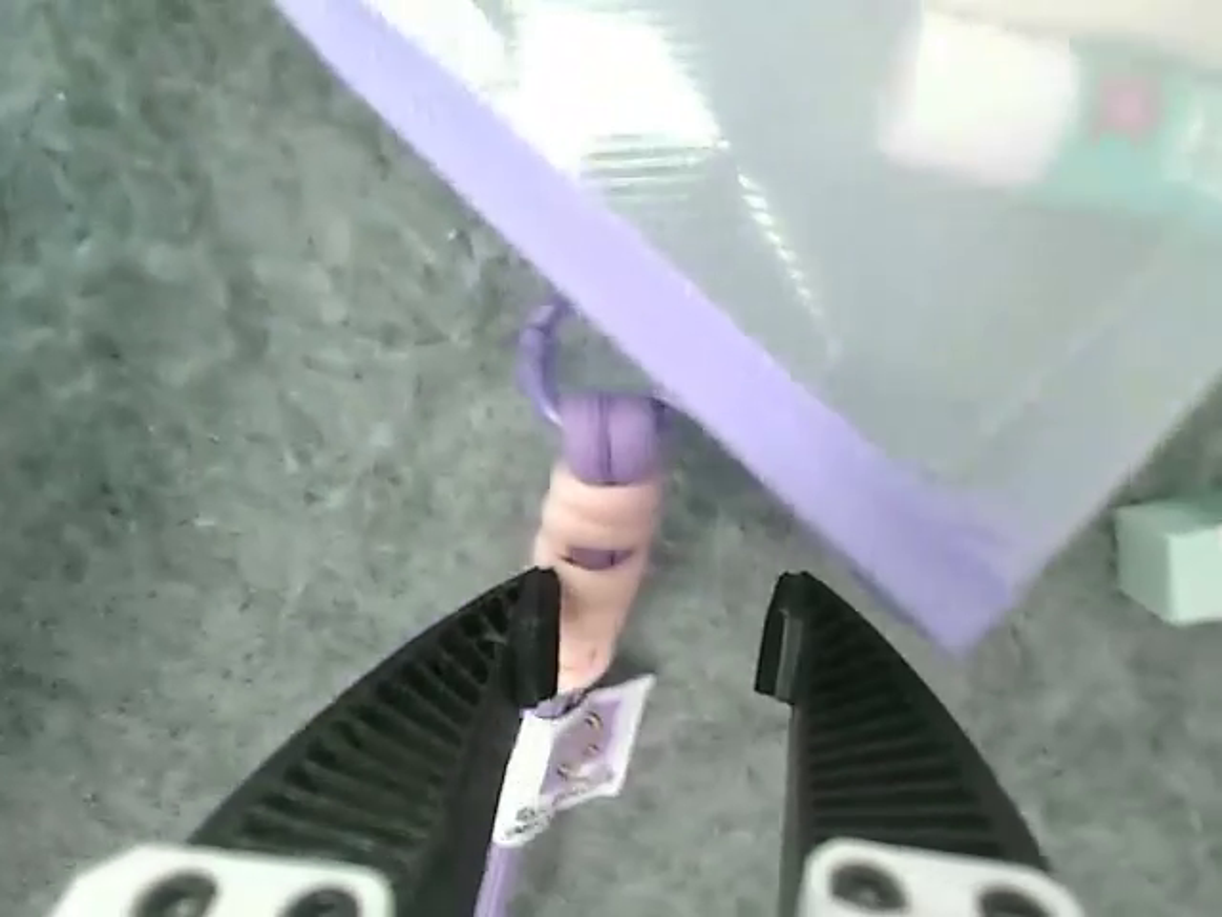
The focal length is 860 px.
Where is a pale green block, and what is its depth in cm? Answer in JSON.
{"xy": [1175, 554], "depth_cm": 14.1}
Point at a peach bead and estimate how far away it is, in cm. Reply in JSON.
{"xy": [596, 554], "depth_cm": 12.1}
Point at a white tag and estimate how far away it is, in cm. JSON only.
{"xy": [573, 746], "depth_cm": 16.6}
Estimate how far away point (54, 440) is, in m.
0.154
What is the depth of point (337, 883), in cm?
7.3
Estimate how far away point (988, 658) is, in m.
0.162
